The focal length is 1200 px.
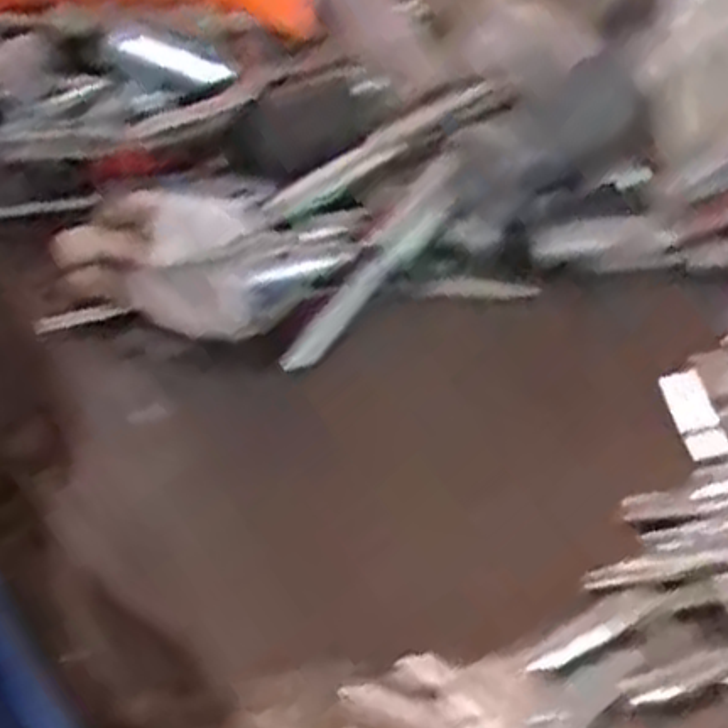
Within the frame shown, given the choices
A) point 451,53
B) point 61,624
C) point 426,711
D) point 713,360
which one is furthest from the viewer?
point 61,624

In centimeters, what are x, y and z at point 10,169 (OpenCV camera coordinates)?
(-17.3, -9.5, 59.5)

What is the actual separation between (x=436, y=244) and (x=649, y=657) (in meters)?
0.254

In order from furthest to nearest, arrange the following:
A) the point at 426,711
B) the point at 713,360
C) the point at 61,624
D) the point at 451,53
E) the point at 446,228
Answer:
the point at 61,624 → the point at 451,53 → the point at 446,228 → the point at 713,360 → the point at 426,711

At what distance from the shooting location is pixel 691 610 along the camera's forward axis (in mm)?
406

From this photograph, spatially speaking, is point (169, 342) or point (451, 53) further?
point (451, 53)

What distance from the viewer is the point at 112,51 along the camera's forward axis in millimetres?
621

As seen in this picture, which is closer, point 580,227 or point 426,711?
point 426,711

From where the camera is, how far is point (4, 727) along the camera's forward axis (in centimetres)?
85.0

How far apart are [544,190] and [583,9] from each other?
0.154 m

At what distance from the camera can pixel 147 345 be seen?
52.8 centimetres

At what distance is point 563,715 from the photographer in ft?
1.226

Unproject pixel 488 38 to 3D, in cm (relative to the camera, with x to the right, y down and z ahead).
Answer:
(7.0, -18.2, 68.9)

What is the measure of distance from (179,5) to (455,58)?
0.156m

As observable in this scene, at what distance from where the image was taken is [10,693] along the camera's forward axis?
2.797 ft

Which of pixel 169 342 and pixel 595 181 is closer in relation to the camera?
pixel 169 342

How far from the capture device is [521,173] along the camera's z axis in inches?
23.50

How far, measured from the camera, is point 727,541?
1.384ft

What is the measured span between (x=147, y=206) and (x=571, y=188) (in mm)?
215

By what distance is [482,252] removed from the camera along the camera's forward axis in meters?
0.591

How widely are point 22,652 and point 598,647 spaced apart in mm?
552

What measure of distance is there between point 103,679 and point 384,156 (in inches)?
17.71

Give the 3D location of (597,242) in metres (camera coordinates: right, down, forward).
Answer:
(0.115, -0.060, 0.601)
